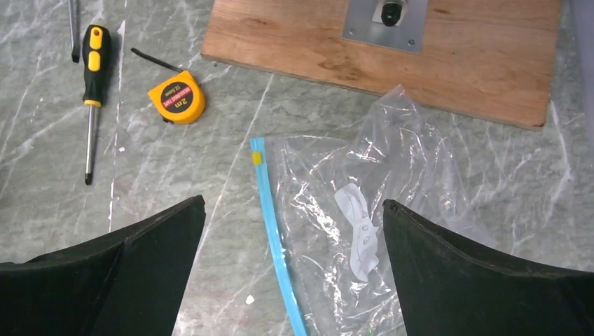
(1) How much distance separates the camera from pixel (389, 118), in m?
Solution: about 0.384 meters
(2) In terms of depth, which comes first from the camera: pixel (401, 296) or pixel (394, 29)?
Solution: pixel (401, 296)
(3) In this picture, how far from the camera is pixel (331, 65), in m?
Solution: about 0.381 meters
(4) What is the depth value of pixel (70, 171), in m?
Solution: about 0.376 meters
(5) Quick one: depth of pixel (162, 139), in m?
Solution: about 0.381 meters
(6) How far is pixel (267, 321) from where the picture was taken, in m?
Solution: about 0.352 meters
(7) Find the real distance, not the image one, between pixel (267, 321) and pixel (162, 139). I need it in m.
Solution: about 0.256 meters
